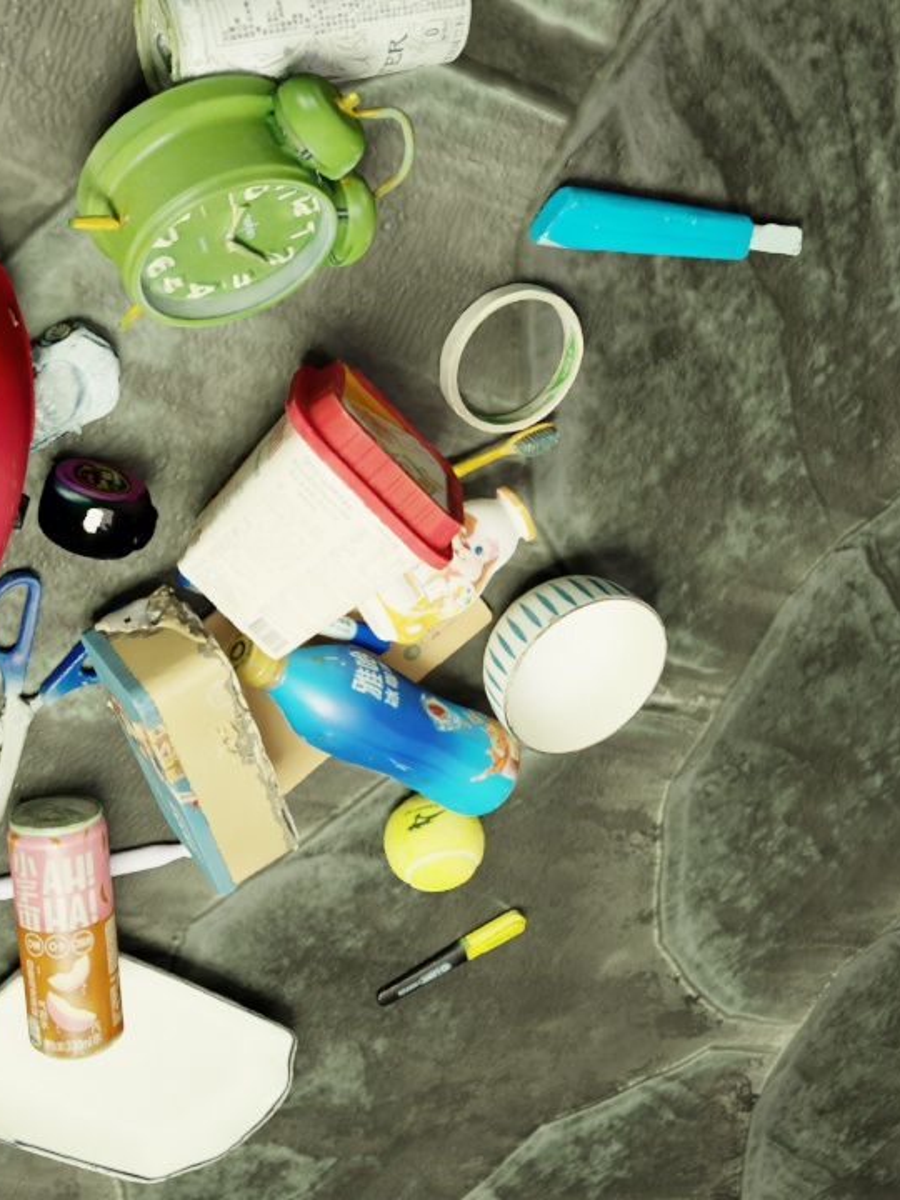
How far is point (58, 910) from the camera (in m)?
0.872
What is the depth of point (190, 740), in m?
0.833
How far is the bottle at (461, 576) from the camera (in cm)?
87.9
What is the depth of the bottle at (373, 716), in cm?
91.7
